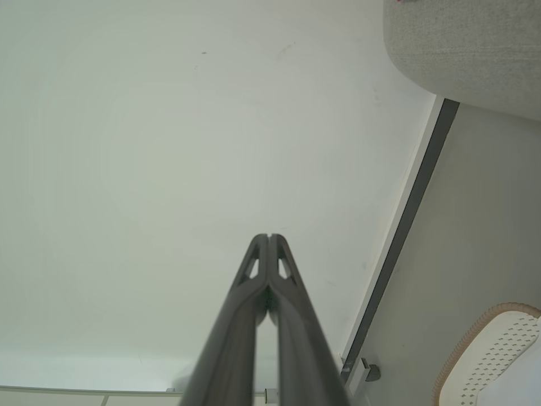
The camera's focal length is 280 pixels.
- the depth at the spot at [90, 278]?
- 80.8 cm.
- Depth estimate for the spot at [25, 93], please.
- 58.3 cm.
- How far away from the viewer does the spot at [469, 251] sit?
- 58.8 cm.
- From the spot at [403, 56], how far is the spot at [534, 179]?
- 35.2 cm.
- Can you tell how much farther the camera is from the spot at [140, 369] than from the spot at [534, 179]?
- 54.9 cm.
